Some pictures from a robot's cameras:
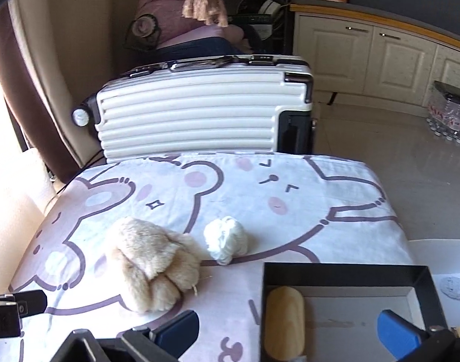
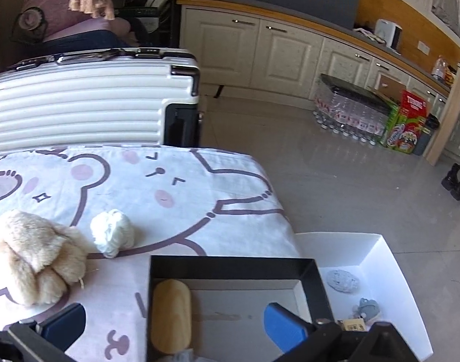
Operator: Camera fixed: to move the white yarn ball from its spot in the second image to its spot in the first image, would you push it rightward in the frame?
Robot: yes
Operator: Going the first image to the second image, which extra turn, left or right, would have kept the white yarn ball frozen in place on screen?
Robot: left
